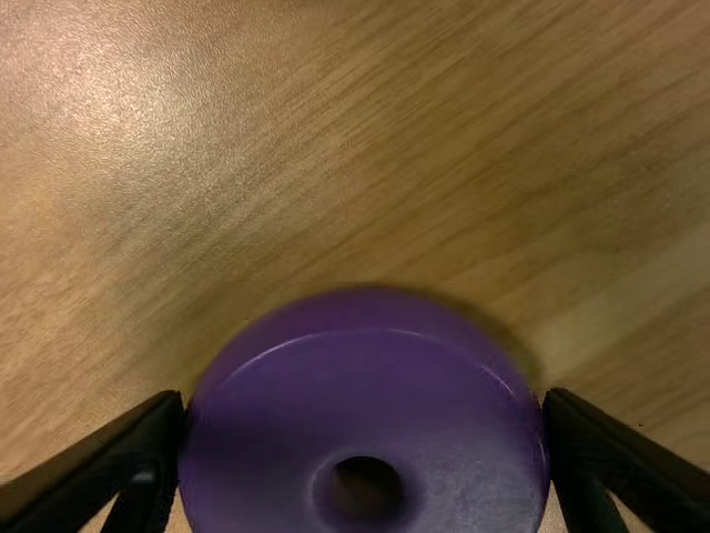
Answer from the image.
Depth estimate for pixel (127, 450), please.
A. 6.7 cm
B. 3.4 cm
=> A
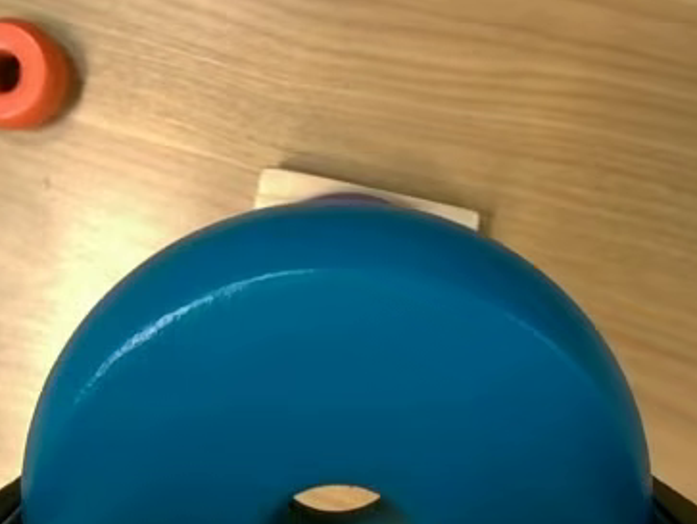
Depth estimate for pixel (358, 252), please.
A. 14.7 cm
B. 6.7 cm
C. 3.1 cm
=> B
